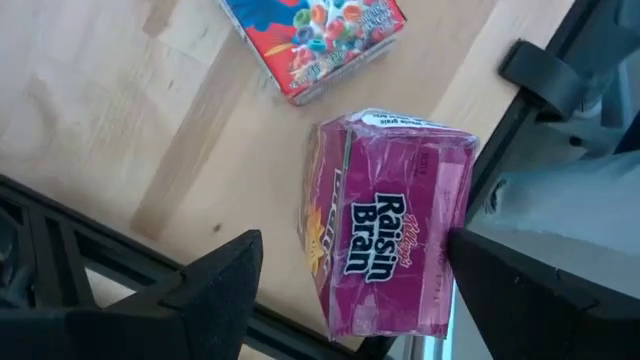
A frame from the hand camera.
Is the colourful cereal box near (312, 38) on the gripper's right or left side?

Left

Which way must you shift to be aligned with the purple Raisin Bran box near (390, 161): left or right?

Right

In camera terms, does the TCP go up or down to point at the colourful cereal box near (312, 38)?

Up

Up or down, going by the wrist camera, to point the end effector at the purple Raisin Bran box near (390, 161)?

Up

What's the remaining forward stroke to the colourful cereal box near (312, 38) in millimeters?

84 mm

